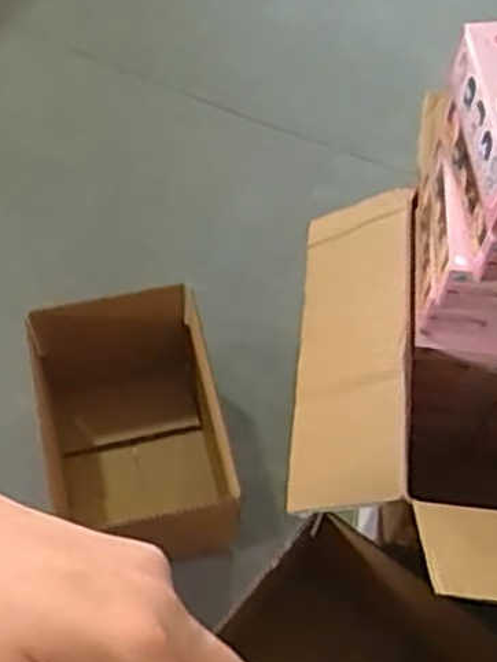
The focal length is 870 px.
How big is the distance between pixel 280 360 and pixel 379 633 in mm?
389

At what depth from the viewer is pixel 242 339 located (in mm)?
1274

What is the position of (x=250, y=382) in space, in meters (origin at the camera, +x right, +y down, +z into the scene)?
(0.002, 0.073, 1.224)

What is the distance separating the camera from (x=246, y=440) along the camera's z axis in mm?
1184

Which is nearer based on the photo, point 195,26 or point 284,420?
point 284,420

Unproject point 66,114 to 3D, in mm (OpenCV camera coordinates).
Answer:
(-336, -397, 1608)

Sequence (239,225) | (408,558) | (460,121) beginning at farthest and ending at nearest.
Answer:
(239,225) → (408,558) → (460,121)

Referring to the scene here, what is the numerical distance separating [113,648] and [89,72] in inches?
58.07

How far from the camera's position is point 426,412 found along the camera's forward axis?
1088 mm

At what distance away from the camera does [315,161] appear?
1.49m

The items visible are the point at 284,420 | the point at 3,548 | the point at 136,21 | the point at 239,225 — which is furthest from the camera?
the point at 136,21

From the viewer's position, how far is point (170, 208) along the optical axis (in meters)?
1.54

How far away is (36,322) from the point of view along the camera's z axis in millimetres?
1044

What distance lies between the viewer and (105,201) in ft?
5.12

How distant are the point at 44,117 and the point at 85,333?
2.161ft

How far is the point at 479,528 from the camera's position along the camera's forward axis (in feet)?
2.62

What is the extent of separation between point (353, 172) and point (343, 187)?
0.03 m

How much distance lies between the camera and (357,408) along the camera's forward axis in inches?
35.23

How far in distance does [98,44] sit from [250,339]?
0.70 metres

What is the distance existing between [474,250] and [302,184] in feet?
2.34

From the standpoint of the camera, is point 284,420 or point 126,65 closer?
point 284,420

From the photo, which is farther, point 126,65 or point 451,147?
point 126,65

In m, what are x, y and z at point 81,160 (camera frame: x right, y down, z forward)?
(-0.305, -0.311, 1.591)
